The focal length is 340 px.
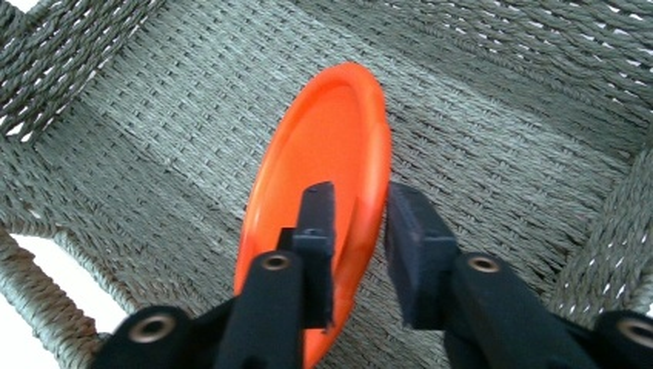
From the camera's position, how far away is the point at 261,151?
0.808 feet

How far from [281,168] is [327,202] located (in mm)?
125

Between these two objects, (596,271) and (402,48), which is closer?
(596,271)

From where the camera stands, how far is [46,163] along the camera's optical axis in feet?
0.868

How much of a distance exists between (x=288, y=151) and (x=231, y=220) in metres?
0.067

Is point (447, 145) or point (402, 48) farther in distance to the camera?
point (402, 48)

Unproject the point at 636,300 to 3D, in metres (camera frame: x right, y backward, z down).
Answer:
(0.123, -0.132, 0.046)

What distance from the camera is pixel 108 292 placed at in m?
0.159

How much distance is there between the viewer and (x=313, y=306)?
2.99 inches

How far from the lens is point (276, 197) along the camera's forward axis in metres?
0.209

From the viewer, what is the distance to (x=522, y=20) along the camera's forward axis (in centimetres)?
19.8

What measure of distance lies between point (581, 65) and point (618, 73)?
0.73 inches

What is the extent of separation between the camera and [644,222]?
0.153m

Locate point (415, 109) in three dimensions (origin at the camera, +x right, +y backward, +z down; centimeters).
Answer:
(6.3, -23.5, -5.2)

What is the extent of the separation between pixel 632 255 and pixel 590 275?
0.024 m

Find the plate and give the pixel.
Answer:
(324, 145)

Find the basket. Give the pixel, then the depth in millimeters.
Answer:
(501,154), 216 millimeters

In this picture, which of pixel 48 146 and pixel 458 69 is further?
pixel 48 146

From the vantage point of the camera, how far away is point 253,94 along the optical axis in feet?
0.858
